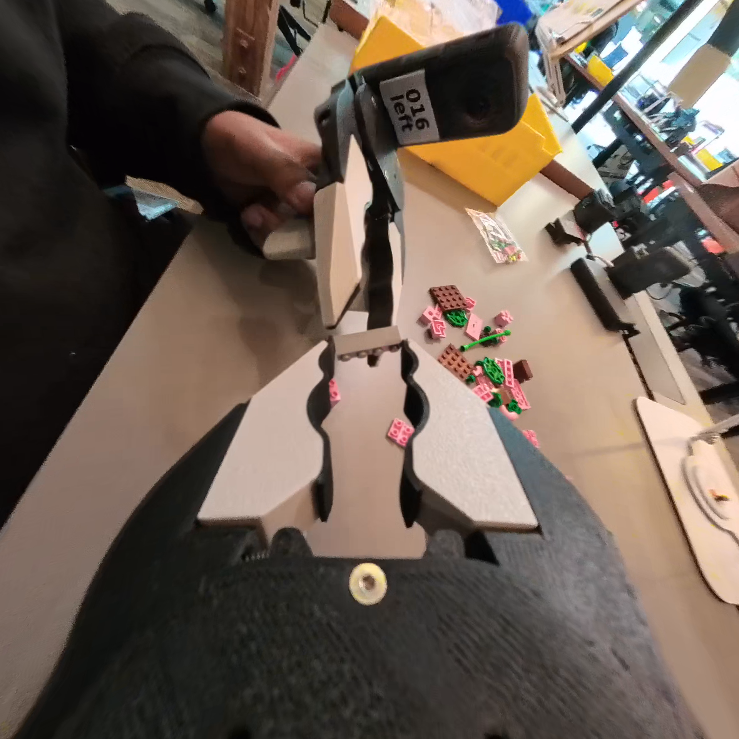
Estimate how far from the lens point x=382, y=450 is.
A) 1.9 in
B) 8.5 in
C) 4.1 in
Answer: B) 8.5 in
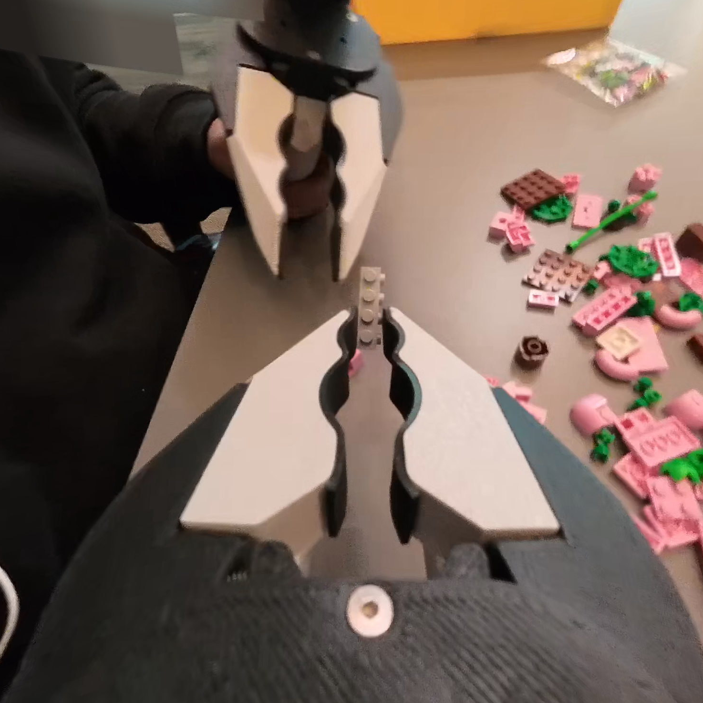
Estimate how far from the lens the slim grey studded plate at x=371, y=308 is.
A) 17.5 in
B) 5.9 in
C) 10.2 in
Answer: B) 5.9 in
